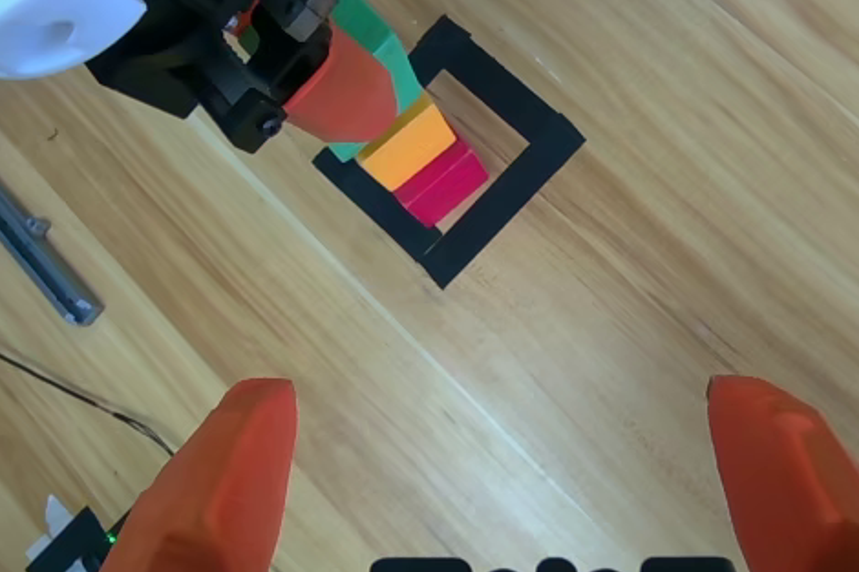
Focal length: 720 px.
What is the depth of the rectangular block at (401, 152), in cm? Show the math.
Real span: about 3.8 cm
Endpoints: (373, 179), (441, 115)
Apparent span = sqrt((441 - 373)^2 + (179 - 115)^2) = 93 px
Distance = focal length * real span / apparent span = 720 * 3.8 / 93 = 29.4 cm
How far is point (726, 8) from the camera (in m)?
0.338
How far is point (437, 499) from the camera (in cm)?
35.8
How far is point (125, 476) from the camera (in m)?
0.396
